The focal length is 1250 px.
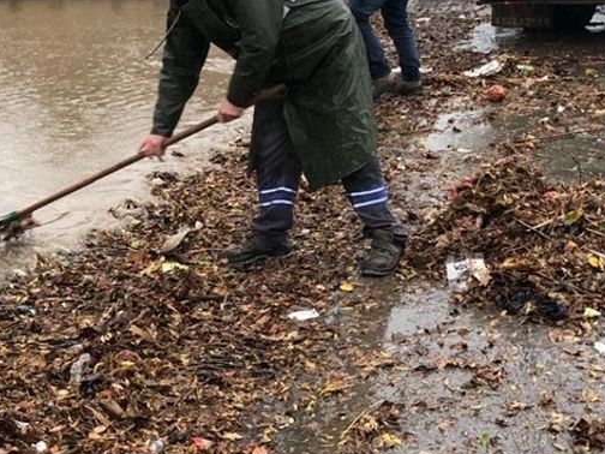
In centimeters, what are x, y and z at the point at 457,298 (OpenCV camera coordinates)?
(60, 28, 499)

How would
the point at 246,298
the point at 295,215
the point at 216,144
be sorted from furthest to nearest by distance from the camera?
the point at 216,144 > the point at 295,215 > the point at 246,298

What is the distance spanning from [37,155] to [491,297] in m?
3.73

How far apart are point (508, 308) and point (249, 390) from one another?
112cm

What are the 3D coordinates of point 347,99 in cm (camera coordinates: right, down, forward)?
(18, -53, 525)

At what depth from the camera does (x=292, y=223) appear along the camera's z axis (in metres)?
5.69

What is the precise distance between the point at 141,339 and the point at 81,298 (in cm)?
70

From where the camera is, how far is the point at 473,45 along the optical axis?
10.8 meters

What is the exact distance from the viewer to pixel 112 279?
17.7 feet

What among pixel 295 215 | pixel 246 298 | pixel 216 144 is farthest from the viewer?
pixel 216 144

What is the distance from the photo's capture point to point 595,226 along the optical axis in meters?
5.24

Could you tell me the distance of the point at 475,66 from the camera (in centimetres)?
980

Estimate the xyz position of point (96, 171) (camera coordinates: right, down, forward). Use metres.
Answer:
(-1.20, -0.32, 7.22)

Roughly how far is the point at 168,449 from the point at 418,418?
2.65 feet

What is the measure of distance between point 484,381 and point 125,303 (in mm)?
1513

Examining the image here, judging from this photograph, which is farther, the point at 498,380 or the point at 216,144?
the point at 216,144

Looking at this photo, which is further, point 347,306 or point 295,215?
point 295,215

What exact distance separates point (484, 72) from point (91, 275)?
4.71 metres

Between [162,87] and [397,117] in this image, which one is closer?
[162,87]

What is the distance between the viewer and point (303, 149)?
5.33 m

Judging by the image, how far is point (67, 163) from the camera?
7464 millimetres

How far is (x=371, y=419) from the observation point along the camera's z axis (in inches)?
159

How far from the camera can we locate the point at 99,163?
745 centimetres
